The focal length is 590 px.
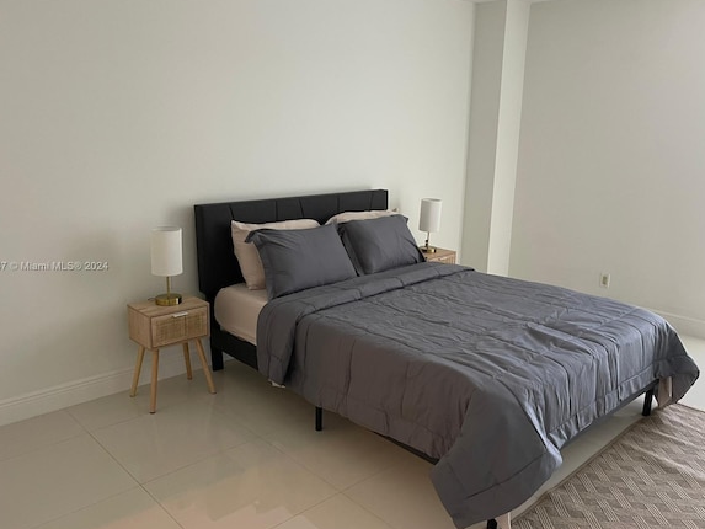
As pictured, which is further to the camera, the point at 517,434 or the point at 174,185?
the point at 174,185

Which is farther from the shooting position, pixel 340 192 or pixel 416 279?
pixel 340 192

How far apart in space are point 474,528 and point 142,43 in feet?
9.79

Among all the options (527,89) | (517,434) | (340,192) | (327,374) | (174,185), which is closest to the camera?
(517,434)

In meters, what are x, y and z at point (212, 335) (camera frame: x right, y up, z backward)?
(-0.89, -0.45, -3.78)

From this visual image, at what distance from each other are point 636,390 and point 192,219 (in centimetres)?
270

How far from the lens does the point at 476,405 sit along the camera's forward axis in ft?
7.49

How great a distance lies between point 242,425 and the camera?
3.19 meters

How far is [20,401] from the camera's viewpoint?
3.16 m

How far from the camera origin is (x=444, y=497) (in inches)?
89.4

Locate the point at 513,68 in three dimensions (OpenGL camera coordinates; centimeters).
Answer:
(143, 174, -531)

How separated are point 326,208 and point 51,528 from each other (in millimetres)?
2663

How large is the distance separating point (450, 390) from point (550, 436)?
1.49 ft

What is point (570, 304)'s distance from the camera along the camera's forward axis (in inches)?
135

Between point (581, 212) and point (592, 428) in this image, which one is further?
point (581, 212)

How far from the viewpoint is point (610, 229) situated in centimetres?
513

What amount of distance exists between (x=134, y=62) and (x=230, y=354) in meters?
1.78

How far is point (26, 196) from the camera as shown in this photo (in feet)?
9.93

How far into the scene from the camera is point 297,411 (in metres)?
3.35

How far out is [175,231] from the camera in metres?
3.29

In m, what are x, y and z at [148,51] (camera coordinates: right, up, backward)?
(-1.15, 1.20, -3.34)

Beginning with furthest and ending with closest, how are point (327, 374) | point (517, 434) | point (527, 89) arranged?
point (527, 89), point (327, 374), point (517, 434)

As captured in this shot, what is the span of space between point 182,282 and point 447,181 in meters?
2.74
